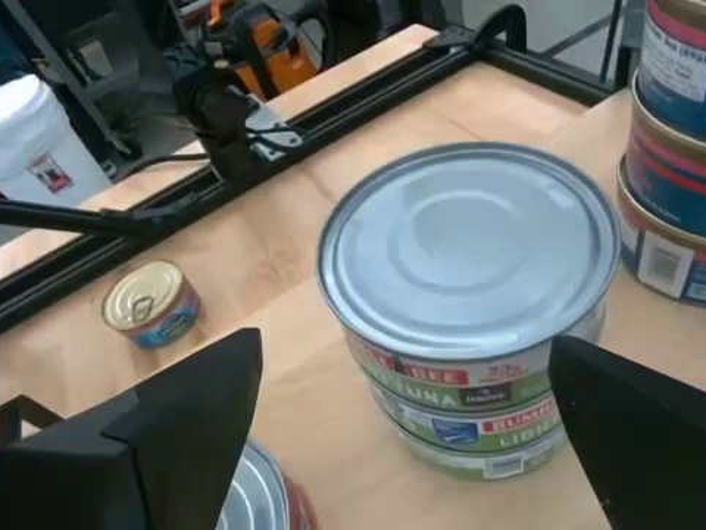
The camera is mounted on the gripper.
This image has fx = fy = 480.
The spot at pixel (x=596, y=56) appears at a camera distance of two hundred twelve centimetres.
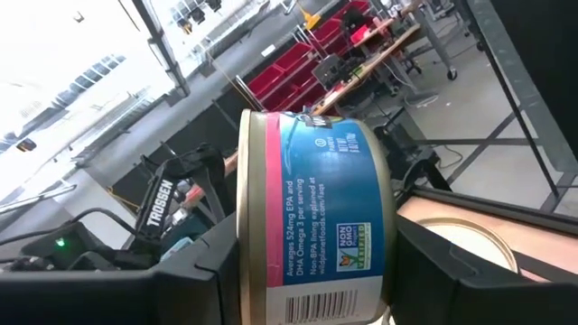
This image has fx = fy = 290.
The spot at pixel (x=544, y=236) appears at a camera distance of thirty-nine centimetres.
